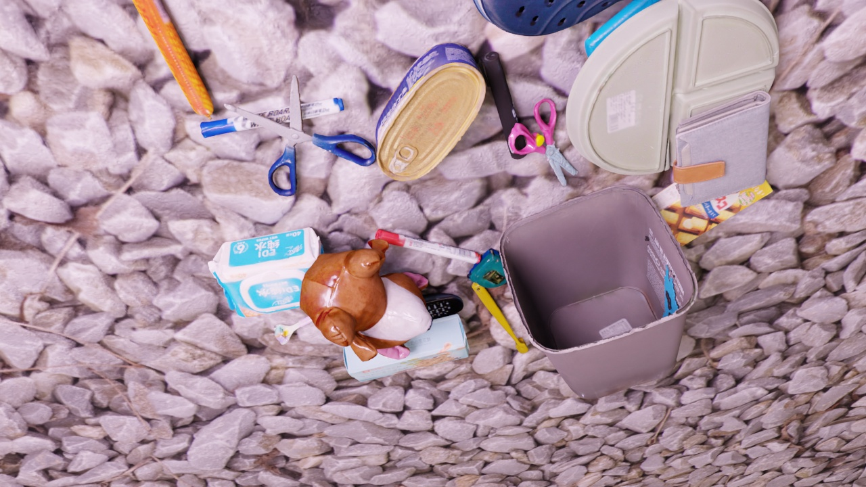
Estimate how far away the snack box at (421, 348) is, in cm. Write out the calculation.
Edge pixels: (344, 364), (466, 334)
Real size parallel to the image plane ≈ 18.1 cm
Size in pixels = √((466 - 344)² + (364 - 334)²) = 126 px
Focal length ≈ 620 px
Distance = focal length · real size / size in pixels = 620 · 18.1 / 126 = 89.1 cm
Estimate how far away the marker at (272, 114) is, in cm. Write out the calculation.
Edge pixels: (201, 130), (343, 104)
Real size parallel to the image plane ≈ 14.7 cm
Size in pixels = √((343 - 201)² + (130 - 104)²) = 144 px
Distance = focal length · real size / size in pixels = 620 · 14.7 / 144 = 63.3 cm
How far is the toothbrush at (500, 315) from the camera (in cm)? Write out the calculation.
Edge pixels: (475, 282), (525, 352)
Real size parallel to the image plane ≈ 12.9 cm
Size in pixels = √((525 - 475)² + (352 - 282)²) = 86 px
Distance = focal length · real size / size in pixels = 620 · 12.9 / 86 = 93.0 cm
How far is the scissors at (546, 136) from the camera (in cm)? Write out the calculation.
Edge pixels: (538, 101), (566, 185)
Real size parallel to the image plane ≈ 10.0 cm
Size in pixels = √((566 - 538)² + (185 - 101)²) = 89 px
Distance = focal length · real size / size in pixels = 620 · 10.0 / 89 = 69.7 cm
